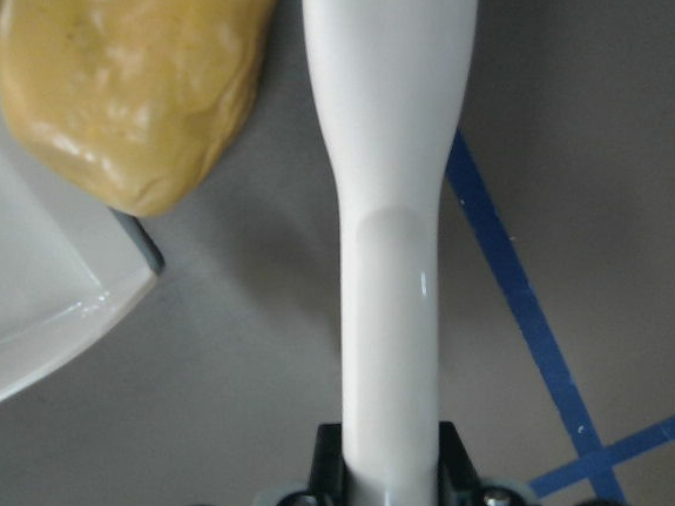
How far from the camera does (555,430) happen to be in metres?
0.200

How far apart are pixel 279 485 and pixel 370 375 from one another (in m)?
0.103

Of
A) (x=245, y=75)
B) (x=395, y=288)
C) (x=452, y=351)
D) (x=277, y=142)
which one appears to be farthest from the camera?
(x=452, y=351)

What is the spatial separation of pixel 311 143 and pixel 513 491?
0.112 metres

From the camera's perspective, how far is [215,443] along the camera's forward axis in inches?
7.89

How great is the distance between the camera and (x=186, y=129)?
0.463 ft

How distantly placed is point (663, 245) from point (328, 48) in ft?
0.442

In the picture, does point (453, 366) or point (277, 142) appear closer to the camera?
point (277, 142)

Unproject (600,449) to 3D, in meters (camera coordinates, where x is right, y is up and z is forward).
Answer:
(0.100, -0.074, 0.203)

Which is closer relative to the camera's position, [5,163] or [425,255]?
[425,255]

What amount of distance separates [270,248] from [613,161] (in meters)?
0.115

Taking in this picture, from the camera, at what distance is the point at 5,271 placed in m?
0.181

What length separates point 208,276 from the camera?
0.599 feet

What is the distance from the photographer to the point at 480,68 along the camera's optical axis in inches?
6.52

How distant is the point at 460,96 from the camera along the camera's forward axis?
128 mm

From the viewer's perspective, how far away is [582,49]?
0.539 feet

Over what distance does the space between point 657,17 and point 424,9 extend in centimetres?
9.3

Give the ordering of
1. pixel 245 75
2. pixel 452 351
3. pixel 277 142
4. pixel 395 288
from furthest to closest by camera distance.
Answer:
pixel 452 351 → pixel 277 142 → pixel 245 75 → pixel 395 288

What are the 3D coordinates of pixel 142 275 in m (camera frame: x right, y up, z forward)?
(-0.065, -0.007, 0.181)

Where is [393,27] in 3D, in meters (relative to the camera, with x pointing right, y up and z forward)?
(0.012, 0.049, 0.117)

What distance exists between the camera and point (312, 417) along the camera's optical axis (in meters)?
0.198

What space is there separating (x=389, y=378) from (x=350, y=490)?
28 mm

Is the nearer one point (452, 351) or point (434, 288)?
point (434, 288)
